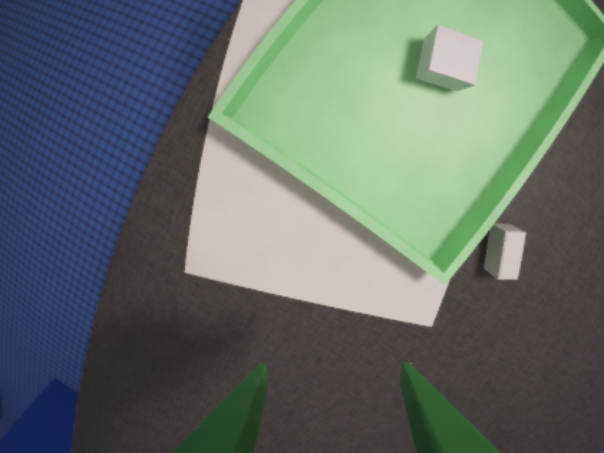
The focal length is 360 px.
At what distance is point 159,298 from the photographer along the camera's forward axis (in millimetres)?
324

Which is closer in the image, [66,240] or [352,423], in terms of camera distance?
[352,423]

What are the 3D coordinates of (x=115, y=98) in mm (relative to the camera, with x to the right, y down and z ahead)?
(-656, -459, 1090)

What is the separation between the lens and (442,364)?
0.33m

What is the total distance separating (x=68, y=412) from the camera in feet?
4.13

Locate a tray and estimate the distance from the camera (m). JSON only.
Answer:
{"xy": [400, 122], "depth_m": 0.274}

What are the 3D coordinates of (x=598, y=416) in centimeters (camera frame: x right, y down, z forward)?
(44.0, 27.5, 34.3)

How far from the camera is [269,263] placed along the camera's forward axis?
1.013 ft

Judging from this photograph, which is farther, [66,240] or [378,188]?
[66,240]

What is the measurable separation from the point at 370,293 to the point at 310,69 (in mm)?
198

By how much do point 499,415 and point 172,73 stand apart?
1.23 metres

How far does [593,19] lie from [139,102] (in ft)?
4.00

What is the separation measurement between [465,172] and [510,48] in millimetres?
125

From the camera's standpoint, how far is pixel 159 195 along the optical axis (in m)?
0.30

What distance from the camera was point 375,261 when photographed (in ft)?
1.00

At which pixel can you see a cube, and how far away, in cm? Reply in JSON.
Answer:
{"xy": [449, 59], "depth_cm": 22.5}

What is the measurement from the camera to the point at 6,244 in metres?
1.24

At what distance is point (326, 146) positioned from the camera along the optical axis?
0.28 meters

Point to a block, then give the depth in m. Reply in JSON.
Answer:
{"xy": [504, 251], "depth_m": 0.265}
